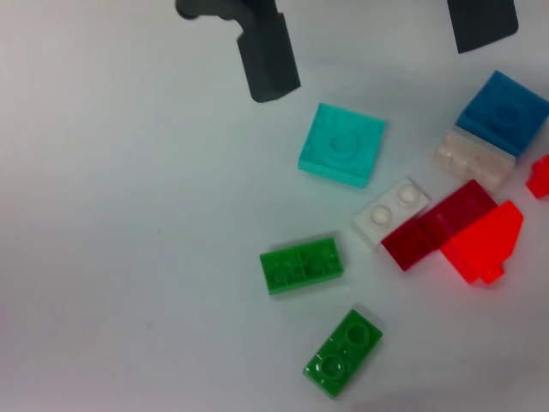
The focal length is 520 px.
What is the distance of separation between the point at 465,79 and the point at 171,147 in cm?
14.4

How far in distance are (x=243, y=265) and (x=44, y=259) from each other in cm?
8.4

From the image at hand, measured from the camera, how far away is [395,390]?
203mm

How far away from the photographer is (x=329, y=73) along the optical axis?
25.5 cm

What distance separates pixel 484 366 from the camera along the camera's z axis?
20.6 centimetres

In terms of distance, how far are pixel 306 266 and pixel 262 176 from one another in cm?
4.9

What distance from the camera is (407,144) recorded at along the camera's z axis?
0.791 ft

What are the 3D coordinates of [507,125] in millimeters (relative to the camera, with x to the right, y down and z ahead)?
(101, -37, 233)

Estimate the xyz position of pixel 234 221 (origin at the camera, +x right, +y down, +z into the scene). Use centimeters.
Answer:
(-2.0, 0.5, 22.8)

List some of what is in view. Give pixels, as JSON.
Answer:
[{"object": "clear block", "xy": [391, 209]}]

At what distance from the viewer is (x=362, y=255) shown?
0.731 feet

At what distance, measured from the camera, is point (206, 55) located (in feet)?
0.848

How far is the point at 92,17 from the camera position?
0.266 metres

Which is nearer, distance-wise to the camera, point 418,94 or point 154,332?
point 154,332

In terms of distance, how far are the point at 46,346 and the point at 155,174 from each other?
84mm

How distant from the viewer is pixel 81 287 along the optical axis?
8.56 inches

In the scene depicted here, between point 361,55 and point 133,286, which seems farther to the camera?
point 361,55
